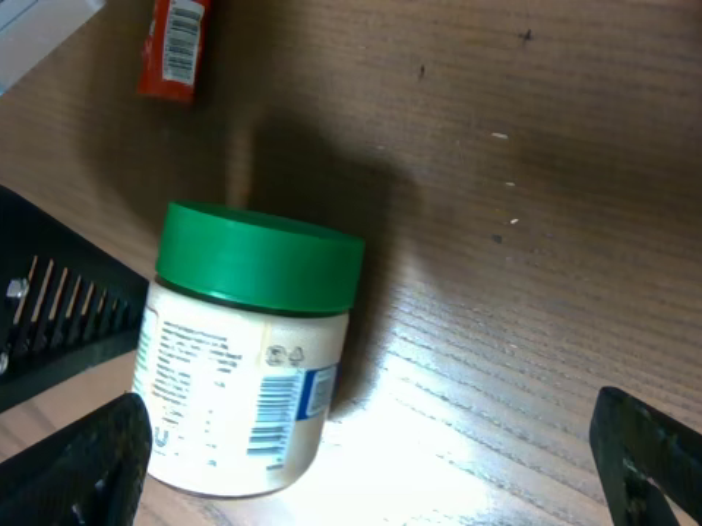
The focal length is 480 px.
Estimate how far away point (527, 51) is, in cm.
16.6
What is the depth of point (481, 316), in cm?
17.4
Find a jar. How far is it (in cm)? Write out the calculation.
Pixel: (249, 364)
Edge pixels: (142, 334), (335, 376)
Size in the image = √((335 - 142)² + (376 - 334)²) = 198 px
Actual size ≈ 5.9 cm
Distance = focal length · actual size / size in the image = 480 · 5.9 / 198 = 14.3 cm
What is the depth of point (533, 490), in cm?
17.0
